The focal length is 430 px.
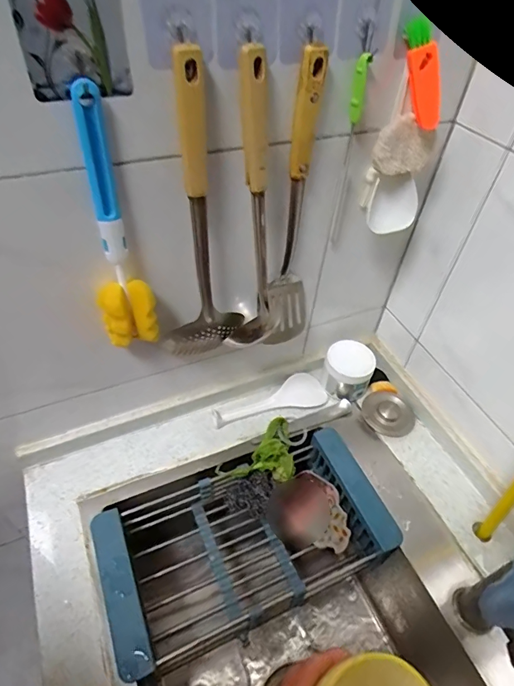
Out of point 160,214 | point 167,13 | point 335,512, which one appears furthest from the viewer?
point 335,512

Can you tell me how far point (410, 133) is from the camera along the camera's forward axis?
0.469 m

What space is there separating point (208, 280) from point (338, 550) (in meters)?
0.434

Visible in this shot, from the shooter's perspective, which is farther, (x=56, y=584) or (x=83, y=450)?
(x=83, y=450)

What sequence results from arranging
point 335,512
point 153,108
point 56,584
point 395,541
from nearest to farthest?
point 153,108, point 56,584, point 395,541, point 335,512

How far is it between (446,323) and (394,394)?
0.159m

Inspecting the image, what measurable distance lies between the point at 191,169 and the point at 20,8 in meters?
0.158

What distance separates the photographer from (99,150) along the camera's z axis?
1.210ft

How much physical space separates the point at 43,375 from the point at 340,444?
0.435 m

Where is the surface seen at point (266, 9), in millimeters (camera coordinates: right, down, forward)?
(8, -276, 357)

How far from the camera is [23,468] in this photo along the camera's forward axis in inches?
23.89

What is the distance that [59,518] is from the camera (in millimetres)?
575

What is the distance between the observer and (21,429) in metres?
0.577

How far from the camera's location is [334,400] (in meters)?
0.724

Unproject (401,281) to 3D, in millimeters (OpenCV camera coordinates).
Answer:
(234, -99, 700)

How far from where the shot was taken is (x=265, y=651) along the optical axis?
0.644m

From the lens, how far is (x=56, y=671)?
1.529 feet

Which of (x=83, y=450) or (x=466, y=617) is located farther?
(x=83, y=450)

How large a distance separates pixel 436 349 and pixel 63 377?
1.745 feet

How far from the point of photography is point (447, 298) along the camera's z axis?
616 mm

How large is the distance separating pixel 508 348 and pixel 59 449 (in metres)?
0.632

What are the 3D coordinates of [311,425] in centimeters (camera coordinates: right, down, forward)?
(8.9, 13.4, 69.7)

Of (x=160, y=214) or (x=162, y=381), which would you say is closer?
(x=160, y=214)
